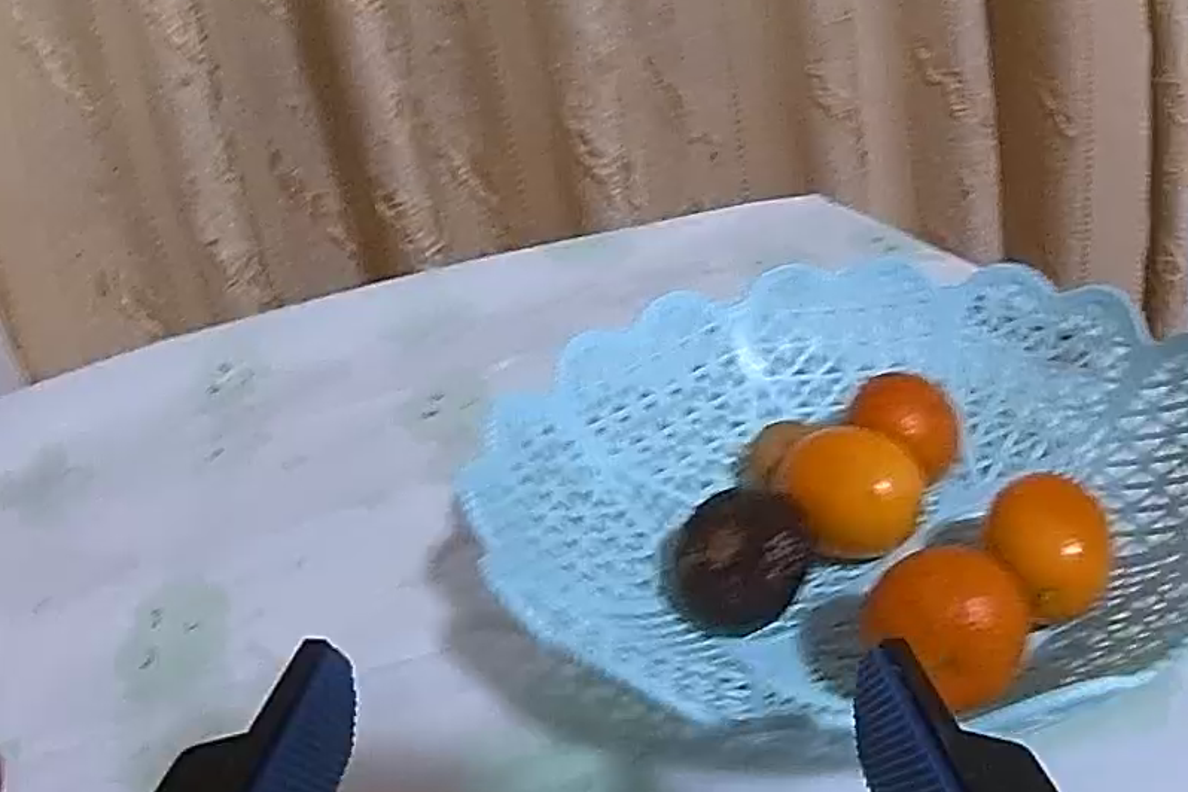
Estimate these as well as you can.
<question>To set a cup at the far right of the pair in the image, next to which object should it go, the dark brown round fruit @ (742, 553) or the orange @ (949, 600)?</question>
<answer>the orange</answer>
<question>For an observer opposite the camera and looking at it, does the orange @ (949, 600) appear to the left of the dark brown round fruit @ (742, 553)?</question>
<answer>yes</answer>
